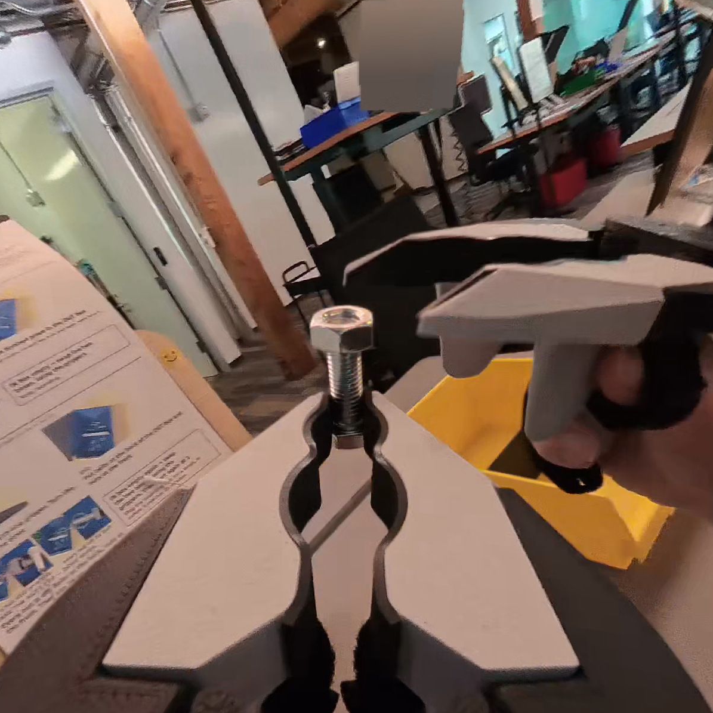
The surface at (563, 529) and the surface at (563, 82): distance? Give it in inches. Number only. 218.0
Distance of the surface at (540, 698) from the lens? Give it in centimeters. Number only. 5.4
